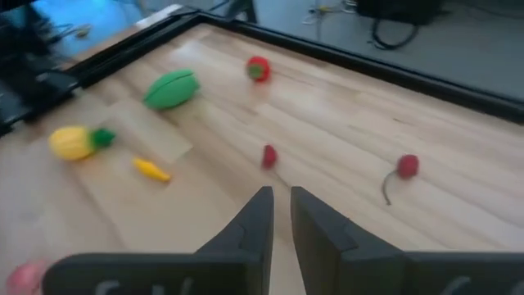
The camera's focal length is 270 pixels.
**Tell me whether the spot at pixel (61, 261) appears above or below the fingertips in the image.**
In the image, the spot at pixel (61, 261) is below the fingertips.

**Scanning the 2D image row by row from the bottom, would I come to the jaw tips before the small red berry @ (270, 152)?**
Yes.

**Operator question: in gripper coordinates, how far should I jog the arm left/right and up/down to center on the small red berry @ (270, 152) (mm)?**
The in-plane displacement from the gripper axis to the small red berry @ (270, 152) amounts to 2 mm right and 58 mm down.

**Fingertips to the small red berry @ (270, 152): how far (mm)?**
Around 205 mm to the small red berry @ (270, 152).

